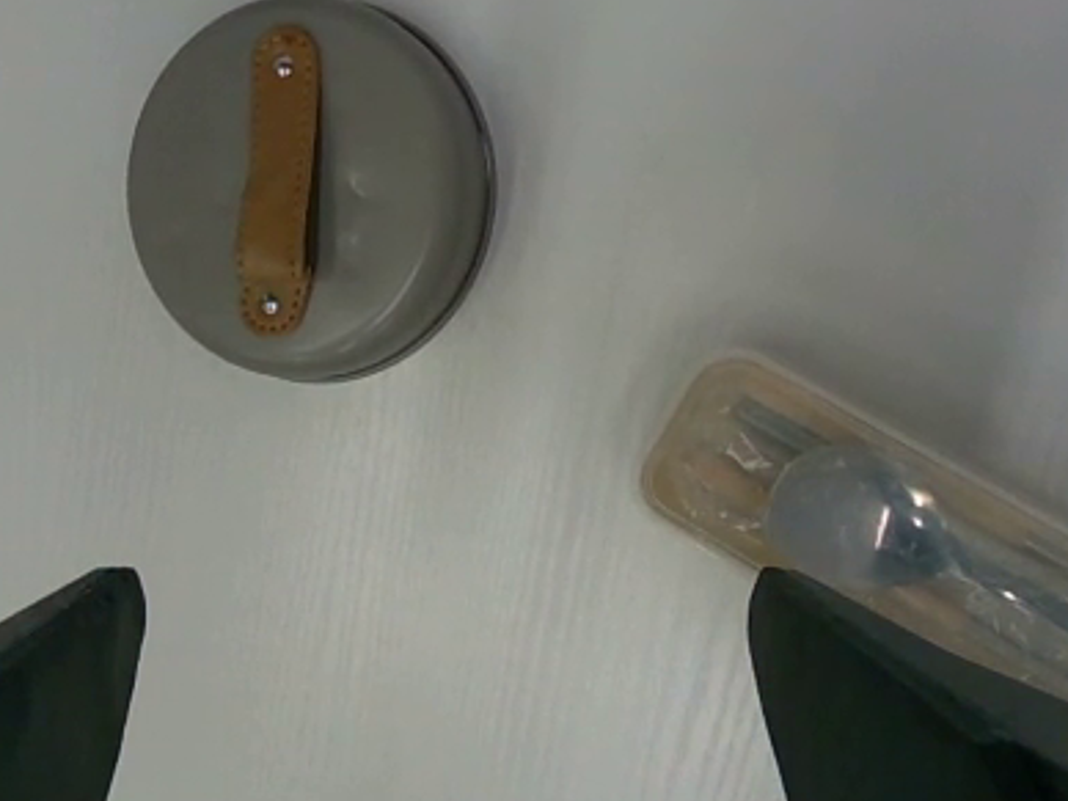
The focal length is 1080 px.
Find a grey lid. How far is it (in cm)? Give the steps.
Position in the image: (403, 172)
Opposite edges: (264, 369), (356, 4)
Apparent span = sqrt((356 - 264)**2 + (369 - 4)**2) = 376 px
Physical span ~ 10.2 cm
Distance = focal length * physical span / apparent span = 1080 * 10.2 / 376 = 29.3 cm
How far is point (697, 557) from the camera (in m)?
0.298
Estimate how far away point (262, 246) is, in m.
0.289
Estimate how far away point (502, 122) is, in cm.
29.9
